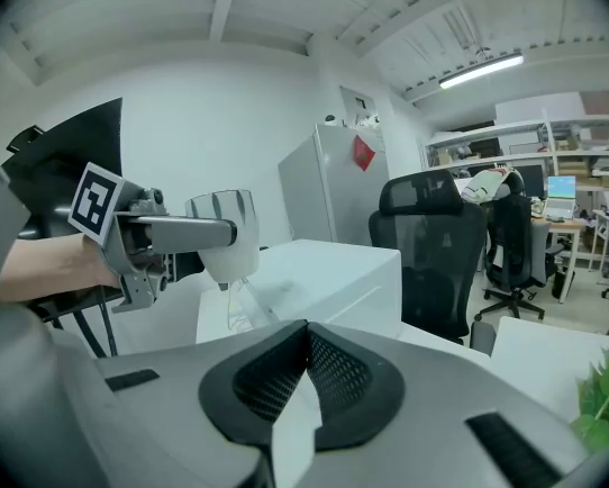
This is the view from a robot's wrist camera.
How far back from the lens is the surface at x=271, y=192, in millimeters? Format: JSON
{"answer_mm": 1191}
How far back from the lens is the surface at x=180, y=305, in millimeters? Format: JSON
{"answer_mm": 951}
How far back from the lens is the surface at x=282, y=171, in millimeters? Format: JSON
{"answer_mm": 1141}
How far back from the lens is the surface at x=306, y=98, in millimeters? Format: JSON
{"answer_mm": 1223}
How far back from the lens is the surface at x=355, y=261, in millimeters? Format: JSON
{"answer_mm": 353}
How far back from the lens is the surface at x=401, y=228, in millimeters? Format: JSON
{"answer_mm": 684}
